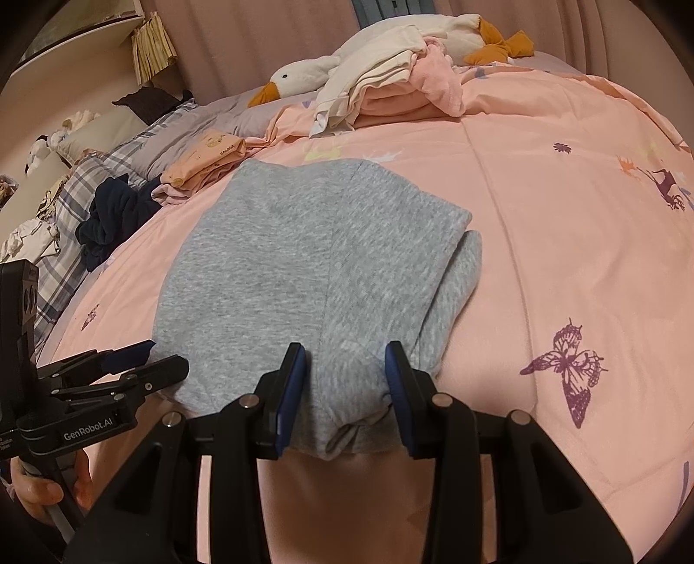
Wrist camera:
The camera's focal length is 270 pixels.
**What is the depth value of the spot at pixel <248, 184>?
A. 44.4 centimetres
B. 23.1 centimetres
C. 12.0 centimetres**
B

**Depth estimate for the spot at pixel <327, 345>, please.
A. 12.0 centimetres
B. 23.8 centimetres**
A

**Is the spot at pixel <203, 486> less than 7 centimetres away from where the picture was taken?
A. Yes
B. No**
B

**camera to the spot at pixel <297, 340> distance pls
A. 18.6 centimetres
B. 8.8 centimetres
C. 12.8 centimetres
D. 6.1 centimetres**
C

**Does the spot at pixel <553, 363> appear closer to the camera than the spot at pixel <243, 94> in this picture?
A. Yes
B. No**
A

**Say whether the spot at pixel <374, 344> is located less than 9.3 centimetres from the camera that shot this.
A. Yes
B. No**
B

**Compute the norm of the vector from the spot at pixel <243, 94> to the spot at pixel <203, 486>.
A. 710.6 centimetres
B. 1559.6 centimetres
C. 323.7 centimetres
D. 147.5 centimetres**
D

